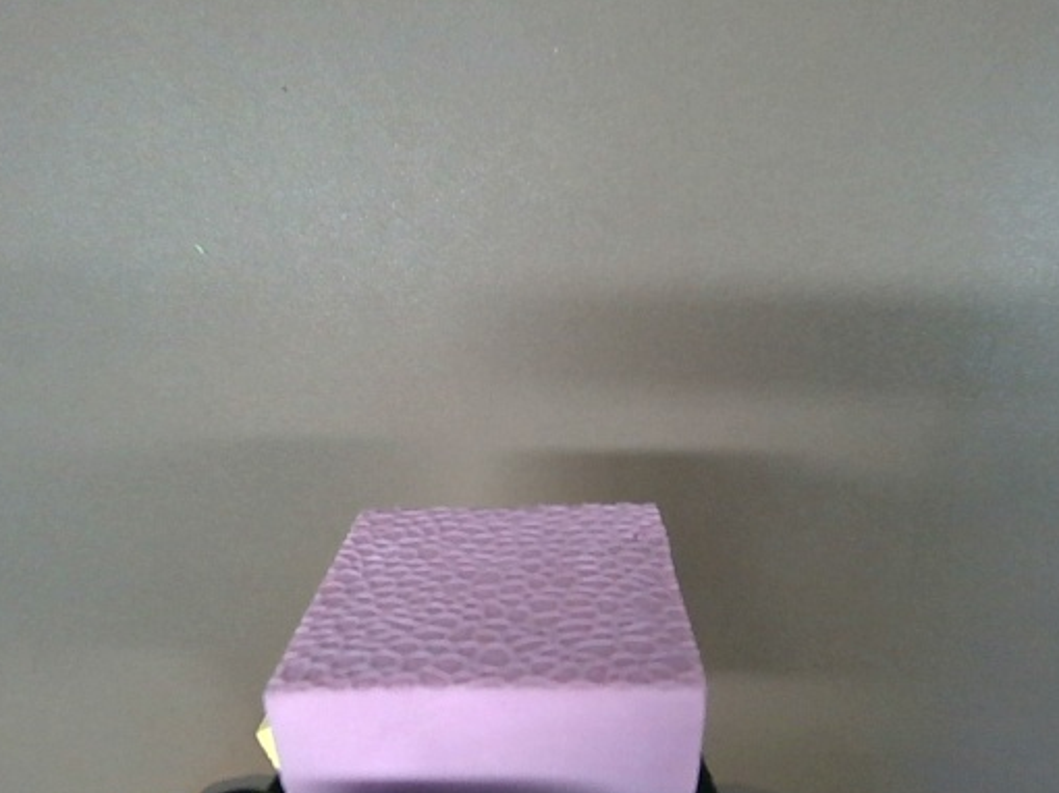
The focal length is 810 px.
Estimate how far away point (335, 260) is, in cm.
25.4
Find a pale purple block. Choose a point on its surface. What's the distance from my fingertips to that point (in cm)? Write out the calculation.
Where the fingertips would meet: pixel (506, 763), depth: about 16.4 cm
Pale purple block: pixel (505, 652), depth: about 11.2 cm
Forward = object depth - fingertip depth = 11.2 - 16.4 = -5.2 cm
Right of the fingertips: about 0.3 cm
Down from the fingertips: about -3.5 cm
Straight-line distance = sqrt(forward^2 + right^2 + down^2) = sqrt((-5.2)^2 + 0.3^2 + (-3.5)^2) = 6.3 cm
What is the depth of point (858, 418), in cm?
26.0
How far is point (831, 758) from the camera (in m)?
0.288
